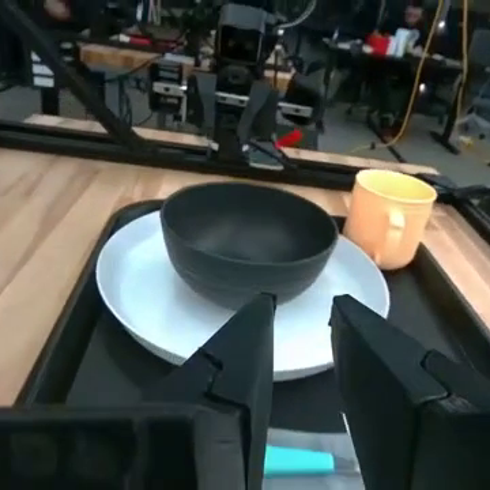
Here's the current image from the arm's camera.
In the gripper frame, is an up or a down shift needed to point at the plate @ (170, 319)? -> down
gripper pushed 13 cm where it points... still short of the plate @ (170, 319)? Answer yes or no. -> yes
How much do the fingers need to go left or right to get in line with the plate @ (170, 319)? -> left: 9.2 cm
